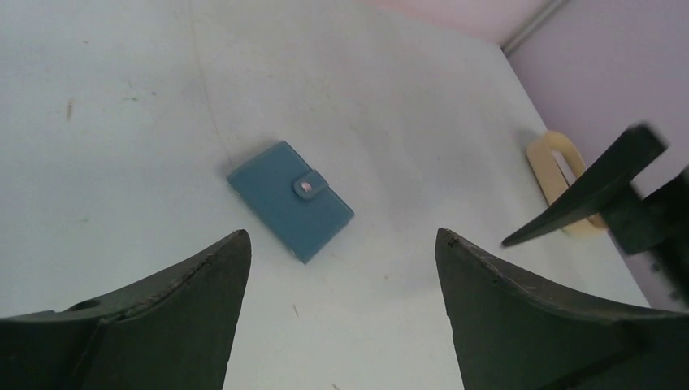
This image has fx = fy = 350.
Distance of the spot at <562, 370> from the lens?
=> 63 mm.
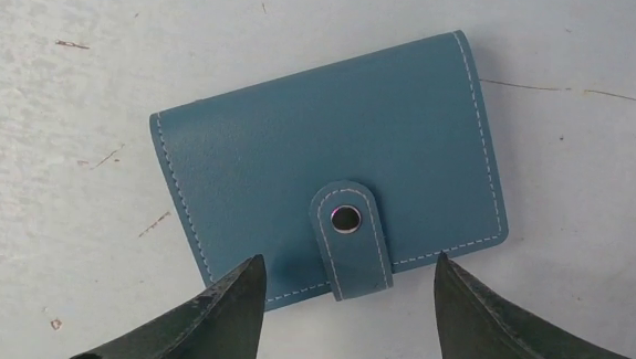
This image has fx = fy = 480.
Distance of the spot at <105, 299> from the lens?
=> 187 mm.
